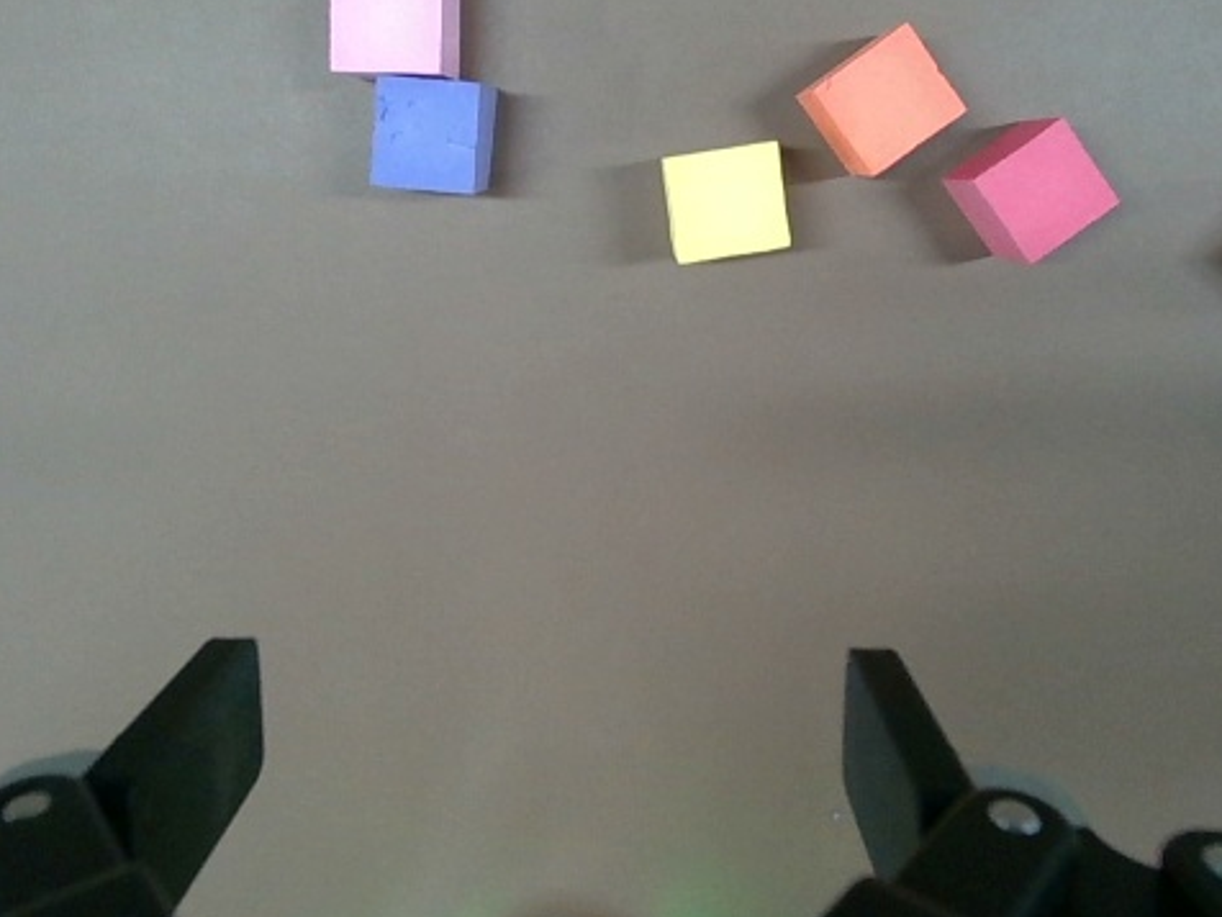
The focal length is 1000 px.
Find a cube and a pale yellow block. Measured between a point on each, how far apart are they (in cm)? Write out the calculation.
Cube: pixel (1033, 186), depth ≈ 54.9 cm
Pale yellow block: pixel (725, 196), depth ≈ 55.5 cm
Gap in the image plane ≈ 17.0 cm
Depth gap = 55.5 − 54.9 = 0.6 cm
Distance = √(gap in the image plane² + depth gap²) = √(17.0² + 0.6²) = 17.0 cm
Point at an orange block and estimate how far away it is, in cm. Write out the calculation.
Location: (884, 101)
Edge pixels: (850, 57), (914, 147)
Size in the image = √((914 − 850)² + (147 − 57)²) = 110 px
Actual size ≈ 6.1 cm
Depth = focal length × actual size / size in the image = 1000 × 6.1 / 110 = 55.5 cm
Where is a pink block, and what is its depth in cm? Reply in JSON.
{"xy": [394, 11], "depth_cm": 54.0}
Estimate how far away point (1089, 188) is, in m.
0.549
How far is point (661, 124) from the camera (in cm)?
60.7
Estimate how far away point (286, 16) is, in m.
0.600
